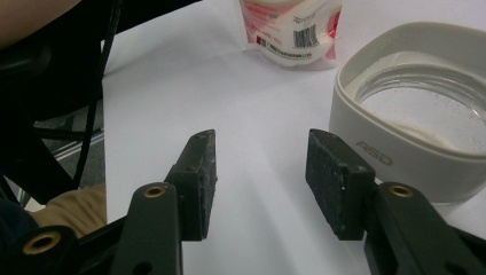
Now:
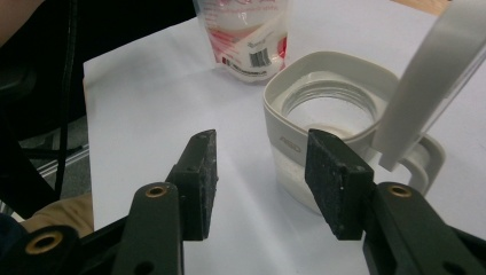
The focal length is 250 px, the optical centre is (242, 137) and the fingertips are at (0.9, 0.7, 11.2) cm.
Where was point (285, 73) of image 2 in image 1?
[364, 52]
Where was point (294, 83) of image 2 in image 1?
[370, 65]
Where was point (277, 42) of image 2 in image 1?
[329, 18]
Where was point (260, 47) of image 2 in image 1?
[308, 23]
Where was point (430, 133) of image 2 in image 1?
out of view
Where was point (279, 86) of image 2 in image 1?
[354, 68]
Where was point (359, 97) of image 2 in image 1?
[465, 90]
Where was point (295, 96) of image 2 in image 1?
[369, 84]
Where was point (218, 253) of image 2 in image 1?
out of view
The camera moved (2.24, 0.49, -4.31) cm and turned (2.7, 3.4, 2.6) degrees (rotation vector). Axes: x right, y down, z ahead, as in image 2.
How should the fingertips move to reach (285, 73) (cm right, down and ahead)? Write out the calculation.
In image 1: (364, 52)
Lens distortion: small
With the camera's turn undone = (364, 52) rotated by (-2.7, -3.4, -2.6) degrees = (341, 62)
Disparity in x = 341 - 285 = 56 px
Pixels from centre = 341 - 242 = 99 px
Depth = (focal length * move right - pixels from centre * move ahead) / disparity = (250 * 2.24 - 99 * (-4.31)) / 56 = (560 - (-426.69)) / 56 = 986.69 / 56 = 17.6 cm
Right of the camera = (x - centre x) * depth / focal length = (285 - 242) * 17.6 / 250 = 3.0 cm
Down from the camera = (y - centre y) * depth / focal length = (73 - 137) * 17.6 / 250 = -4.5 cm
From the fingertips = (right, down, depth) - fingertips = (3.0, -4.5, 17.6) - (0.9, 0.7, 11.2) = (2.1, -5.2, 6.4) cm
Between the fingers? no
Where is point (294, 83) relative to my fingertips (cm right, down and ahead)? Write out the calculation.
In image 1: (370, 65)
Lens distortion: small
With the camera's turn undone = (370, 65) rotated by (-2.7, -3.4, -2.6) degrees = (347, 74)
Disparity in x = 347 - 294 = 53 px
Pixels from centre = 347 - 242 = 105 px
Depth = (focal length * move right - pixels from centre * move ahead) / disparity = (250 * 2.24 - 105 * (-4.31)) / 53 = (560 - (-452.55)) / 53 = 1012.55 / 53 = 19.1 cm
Right of the camera = (x - centre x) * depth / focal length = (294 - 242) * 19.1 / 250 = 4.0 cm
Down from the camera = (y - centre y) * depth / focal length = (83 - 137) * 19.1 / 250 = -4.1 cm
From the fingertips = (right, down, depth) - fingertips = (4.0, -4.1, 19.1) - (0.9, 0.7, 11.2) = (3.1, -4.8, 7.9) cm
Between the fingers? no
